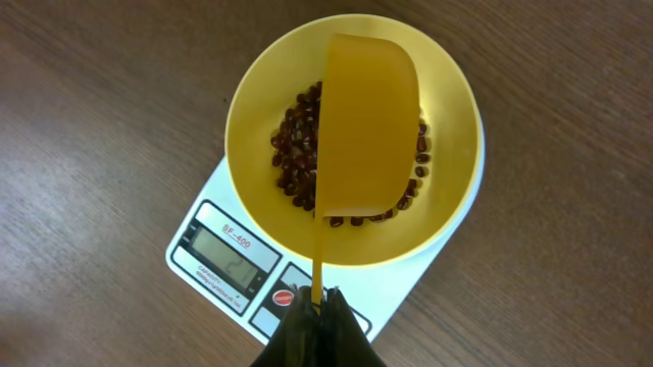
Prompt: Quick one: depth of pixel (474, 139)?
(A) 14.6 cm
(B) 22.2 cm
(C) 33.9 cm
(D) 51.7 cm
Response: A

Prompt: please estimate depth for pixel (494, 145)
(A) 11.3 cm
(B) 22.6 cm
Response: B

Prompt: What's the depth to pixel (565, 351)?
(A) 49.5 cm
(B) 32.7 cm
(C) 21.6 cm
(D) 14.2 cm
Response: C

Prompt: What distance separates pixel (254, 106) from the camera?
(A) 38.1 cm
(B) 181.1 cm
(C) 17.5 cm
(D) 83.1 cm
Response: C

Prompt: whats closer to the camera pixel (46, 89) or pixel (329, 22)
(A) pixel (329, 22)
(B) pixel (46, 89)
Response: A

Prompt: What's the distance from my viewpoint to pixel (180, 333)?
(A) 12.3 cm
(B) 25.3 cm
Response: B

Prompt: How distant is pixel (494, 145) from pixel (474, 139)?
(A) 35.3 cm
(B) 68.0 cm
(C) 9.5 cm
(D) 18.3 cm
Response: C

